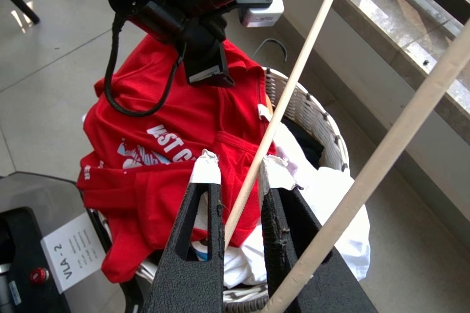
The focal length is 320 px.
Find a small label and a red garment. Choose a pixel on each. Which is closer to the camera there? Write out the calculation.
Small label: pixel (12, 283), depth ≈ 54.7 cm
Red garment: pixel (136, 167), depth ≈ 41.3 cm
Depths: 41.3 < 54.7
Closer to the camera: red garment
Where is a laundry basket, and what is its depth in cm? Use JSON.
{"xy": [316, 117], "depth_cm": 47.1}
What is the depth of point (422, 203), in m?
0.72
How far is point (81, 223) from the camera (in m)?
0.55
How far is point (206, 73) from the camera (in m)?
0.36
